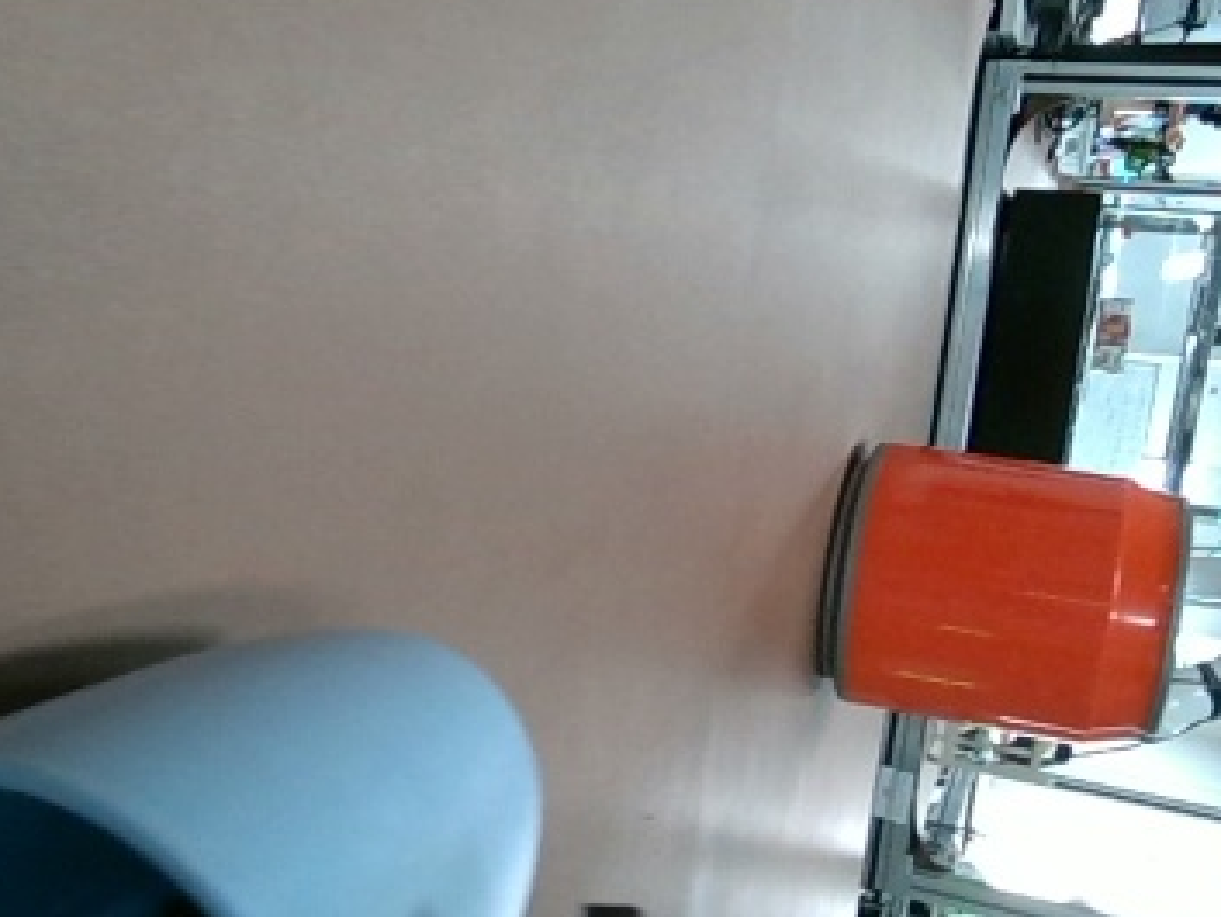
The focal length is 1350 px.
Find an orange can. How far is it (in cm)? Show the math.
Pixel: (997, 589)
Edges: (983, 721), (1021, 461)
Size in the image = sqrt((1021 - 983)^2 + (721 - 461)^2) = 263 px
Real size ≈ 16.5 cm
Distance = focal length * real size / size in the image = 1350 * 16.5 / 263 = 84.7 cm
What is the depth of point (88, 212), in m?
0.187
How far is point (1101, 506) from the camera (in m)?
0.803
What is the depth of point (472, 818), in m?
0.176
